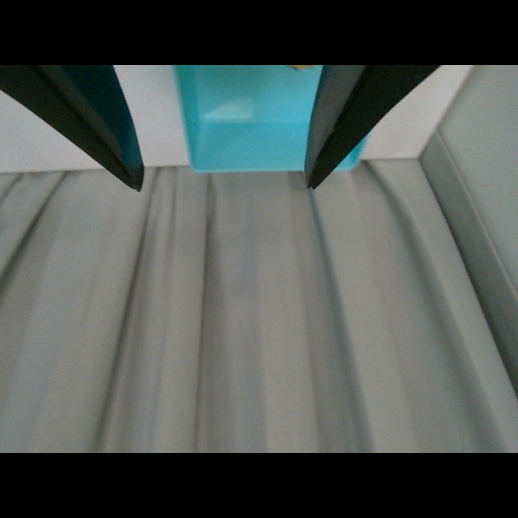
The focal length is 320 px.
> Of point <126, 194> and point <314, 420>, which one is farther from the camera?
point <126, 194>
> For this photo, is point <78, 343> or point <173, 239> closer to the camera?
point <78, 343>
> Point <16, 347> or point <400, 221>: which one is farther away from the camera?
point <400, 221>
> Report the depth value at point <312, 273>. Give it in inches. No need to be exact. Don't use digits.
eighteen inches
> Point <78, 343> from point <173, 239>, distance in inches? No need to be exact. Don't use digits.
seven inches
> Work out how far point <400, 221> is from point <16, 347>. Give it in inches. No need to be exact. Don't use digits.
twenty-two inches
